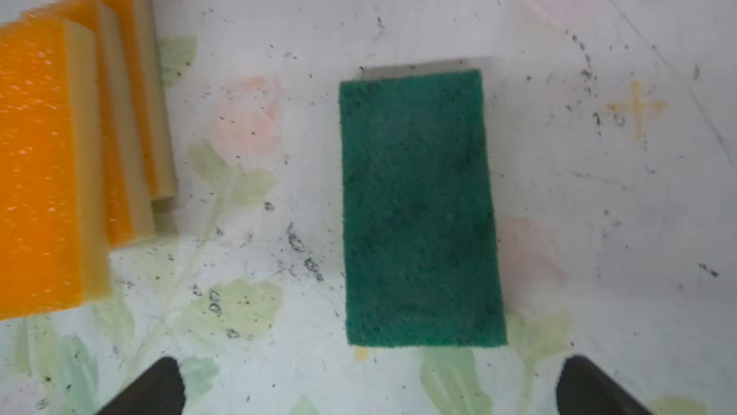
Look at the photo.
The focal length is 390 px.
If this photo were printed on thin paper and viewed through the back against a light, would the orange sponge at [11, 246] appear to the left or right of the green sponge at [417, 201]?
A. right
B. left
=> A
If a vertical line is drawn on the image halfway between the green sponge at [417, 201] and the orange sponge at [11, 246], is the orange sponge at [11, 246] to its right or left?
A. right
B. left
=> B
